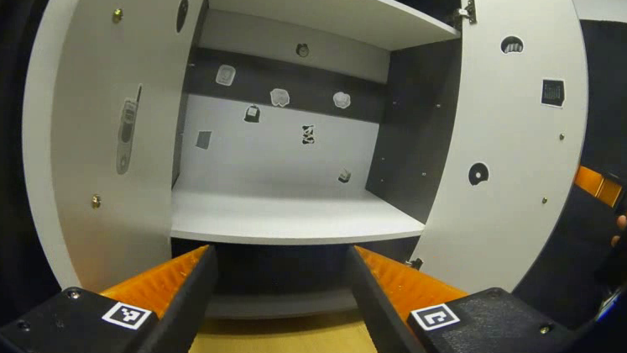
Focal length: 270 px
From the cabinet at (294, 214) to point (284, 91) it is 29 cm.
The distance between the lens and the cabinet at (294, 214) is 46 cm.
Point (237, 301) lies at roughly 43 cm from the camera.
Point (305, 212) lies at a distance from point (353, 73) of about 37 cm.
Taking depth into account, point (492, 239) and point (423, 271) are 16 cm apart.
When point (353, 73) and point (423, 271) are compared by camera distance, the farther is point (353, 73).
